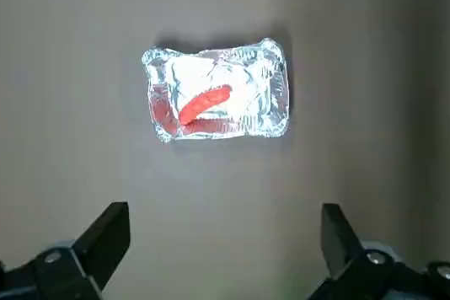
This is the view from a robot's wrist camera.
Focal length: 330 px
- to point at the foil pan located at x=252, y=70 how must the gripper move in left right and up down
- 1.4cm right, then 5.4cm up
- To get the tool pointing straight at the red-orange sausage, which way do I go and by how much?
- 5.0cm left, then 0.9cm up
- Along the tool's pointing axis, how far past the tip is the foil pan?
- 39.7cm
